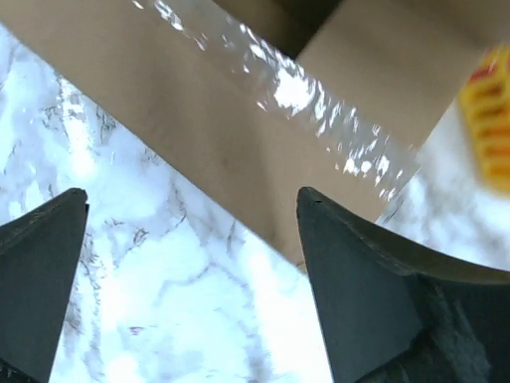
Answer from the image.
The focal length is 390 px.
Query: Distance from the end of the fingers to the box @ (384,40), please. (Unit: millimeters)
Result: about 140 mm
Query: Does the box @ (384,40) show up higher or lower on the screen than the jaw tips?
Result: higher
